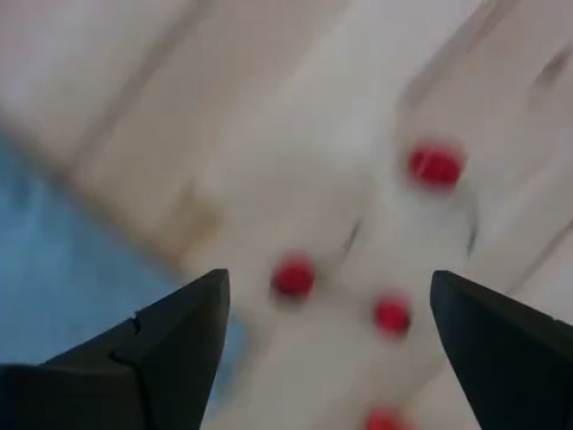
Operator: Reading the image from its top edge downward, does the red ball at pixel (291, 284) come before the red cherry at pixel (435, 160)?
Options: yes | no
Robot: no
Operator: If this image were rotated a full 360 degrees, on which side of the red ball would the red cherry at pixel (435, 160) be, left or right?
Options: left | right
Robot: right
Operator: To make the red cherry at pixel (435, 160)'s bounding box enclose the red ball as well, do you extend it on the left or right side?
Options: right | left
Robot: left
